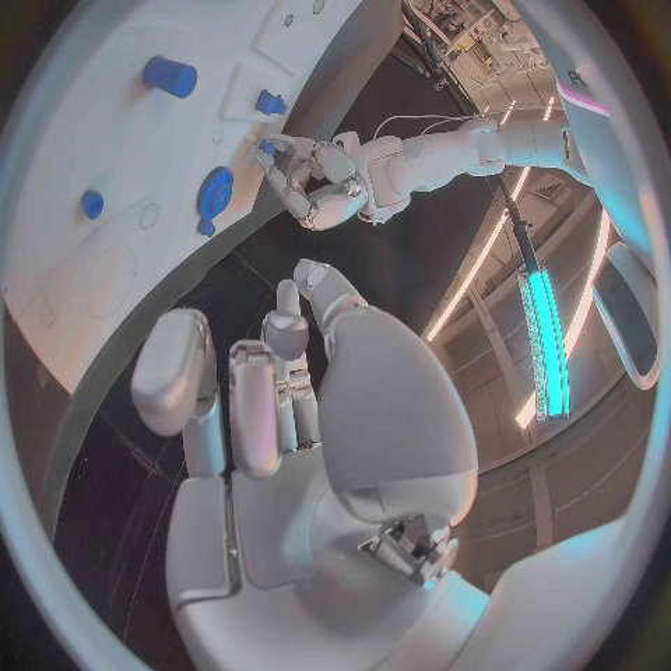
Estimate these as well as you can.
Q: I'd like to know which is nearer the camera: pixel (406, 242) or pixel (487, 327).
A: pixel (406, 242)
Q: What's the depth to pixel (270, 227)? (Unit: cm)
A: 94.4
Q: please estimate depth for pixel (455, 319)
(Unit: cm)
A: 283.2
